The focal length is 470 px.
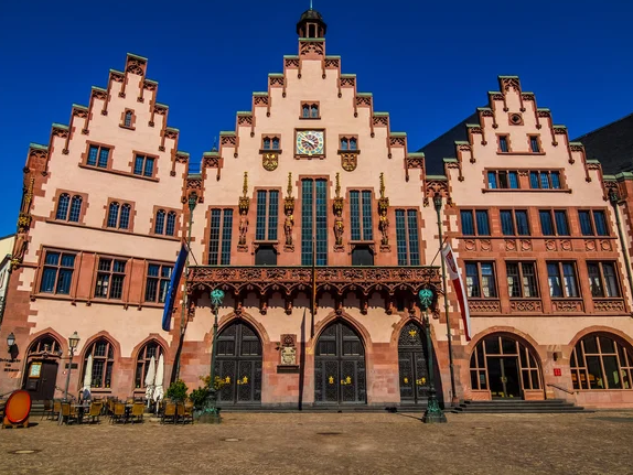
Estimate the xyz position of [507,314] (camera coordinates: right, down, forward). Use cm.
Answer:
(1169, 471, 2885)

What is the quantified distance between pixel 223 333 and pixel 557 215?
22856mm

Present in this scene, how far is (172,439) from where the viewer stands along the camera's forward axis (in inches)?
609

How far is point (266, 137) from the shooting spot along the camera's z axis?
32194mm

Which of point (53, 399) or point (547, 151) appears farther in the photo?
point (547, 151)

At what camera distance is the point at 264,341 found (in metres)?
28.0

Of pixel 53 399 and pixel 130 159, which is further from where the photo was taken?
pixel 130 159

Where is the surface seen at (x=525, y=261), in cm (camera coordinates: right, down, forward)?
(1329, 154, 3001)

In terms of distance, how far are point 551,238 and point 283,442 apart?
23.3m

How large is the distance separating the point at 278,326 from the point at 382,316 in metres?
6.29

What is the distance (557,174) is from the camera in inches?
1257

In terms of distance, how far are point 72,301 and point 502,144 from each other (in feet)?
94.5

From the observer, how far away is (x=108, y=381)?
26.4 m

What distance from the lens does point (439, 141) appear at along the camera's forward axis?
40650mm

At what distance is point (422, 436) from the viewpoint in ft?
53.7

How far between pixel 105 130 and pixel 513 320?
27.9 metres

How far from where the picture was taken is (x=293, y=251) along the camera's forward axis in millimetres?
29743

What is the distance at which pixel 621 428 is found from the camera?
1850 cm

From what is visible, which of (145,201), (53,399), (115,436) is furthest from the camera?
(145,201)

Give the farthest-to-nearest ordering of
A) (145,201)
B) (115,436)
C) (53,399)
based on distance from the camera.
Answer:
(145,201)
(53,399)
(115,436)

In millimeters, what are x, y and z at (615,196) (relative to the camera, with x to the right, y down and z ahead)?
(19676, -2686, 30977)

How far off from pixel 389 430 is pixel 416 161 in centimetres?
1899

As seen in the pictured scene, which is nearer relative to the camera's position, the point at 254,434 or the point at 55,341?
the point at 254,434
